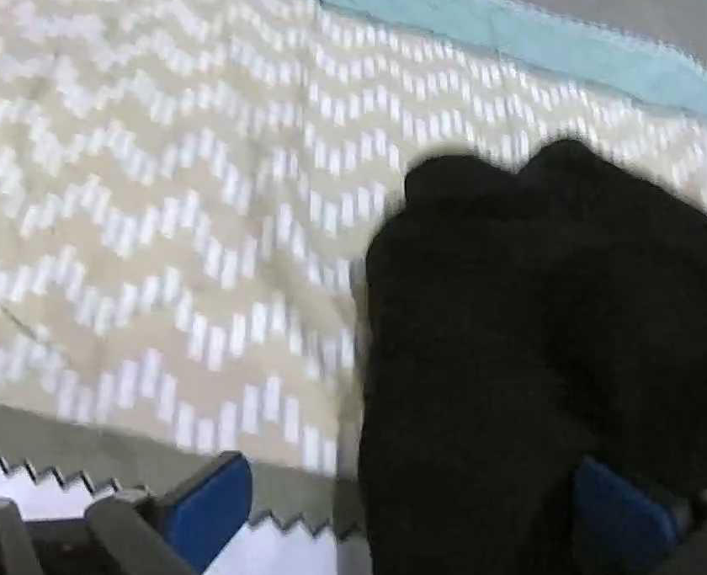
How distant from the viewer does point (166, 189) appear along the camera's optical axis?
234mm

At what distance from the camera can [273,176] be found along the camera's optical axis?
25.0cm

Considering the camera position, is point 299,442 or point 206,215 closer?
point 299,442

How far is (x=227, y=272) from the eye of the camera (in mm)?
221

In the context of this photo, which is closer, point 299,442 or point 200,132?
point 299,442

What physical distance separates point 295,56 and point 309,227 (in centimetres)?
11.1

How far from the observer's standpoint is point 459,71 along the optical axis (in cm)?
33.7

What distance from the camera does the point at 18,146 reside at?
22.3 cm

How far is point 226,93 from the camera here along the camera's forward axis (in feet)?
0.890

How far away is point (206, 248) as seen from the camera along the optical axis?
0.224m

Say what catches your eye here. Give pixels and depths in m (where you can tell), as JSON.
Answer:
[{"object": "black pants", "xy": [618, 359]}, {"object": "beige zigzag bedspread", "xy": [69, 175], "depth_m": 0.225}]

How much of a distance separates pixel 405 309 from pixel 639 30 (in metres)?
0.387

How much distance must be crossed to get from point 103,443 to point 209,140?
0.133m

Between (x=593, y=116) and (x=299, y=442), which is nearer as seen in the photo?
(x=299, y=442)

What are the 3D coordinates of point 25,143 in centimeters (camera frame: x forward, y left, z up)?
(22.6, 13.4, 5.9)

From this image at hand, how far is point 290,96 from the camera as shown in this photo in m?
0.282

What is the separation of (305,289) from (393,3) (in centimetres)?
22.7

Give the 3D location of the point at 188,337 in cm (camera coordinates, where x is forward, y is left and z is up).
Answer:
(20.3, 5.5, -1.6)
